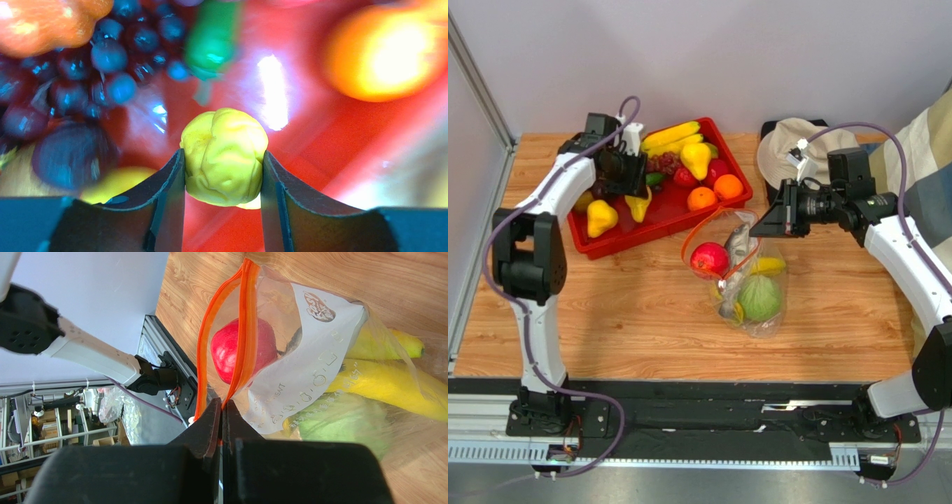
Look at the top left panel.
1. Measure how far the point at (22, 185) and the small lumpy yellow fruit at (224, 139) are from each other.
14.9 centimetres
2. Is the point at (22, 185) or is the point at (87, 56) the farther one from the camera?
the point at (22, 185)
3. Find the depth of the small lumpy yellow fruit at (224, 139).
12.1 centimetres
4. How far back from the lens is the point at (391, 201)?
27.6 centimetres
5. What depth does the camera see the point at (124, 177) at?
15.5 centimetres
6. Order the point at (168, 50) and the point at (46, 16) by distance to the camera: which is closest?
the point at (46, 16)
